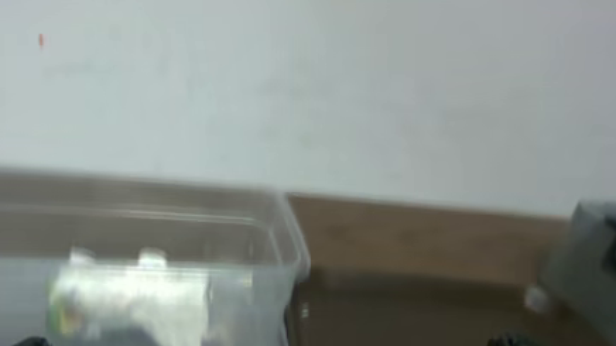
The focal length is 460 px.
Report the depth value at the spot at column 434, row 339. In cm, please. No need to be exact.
41cm
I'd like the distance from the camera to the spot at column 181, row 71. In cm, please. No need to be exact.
55cm
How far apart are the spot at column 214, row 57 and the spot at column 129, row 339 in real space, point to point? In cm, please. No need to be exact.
36cm
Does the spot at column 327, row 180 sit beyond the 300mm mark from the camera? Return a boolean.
true
